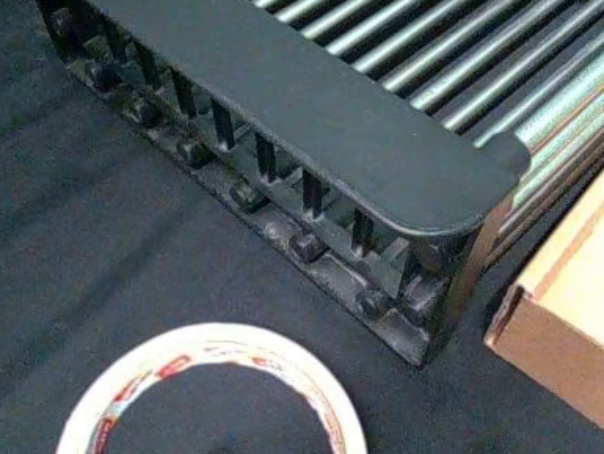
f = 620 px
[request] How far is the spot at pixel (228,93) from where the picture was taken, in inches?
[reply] 6.1 in.
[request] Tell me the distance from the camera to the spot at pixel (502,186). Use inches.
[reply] 5.3 in.
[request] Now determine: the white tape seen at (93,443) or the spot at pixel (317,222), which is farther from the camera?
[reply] The spot at pixel (317,222).
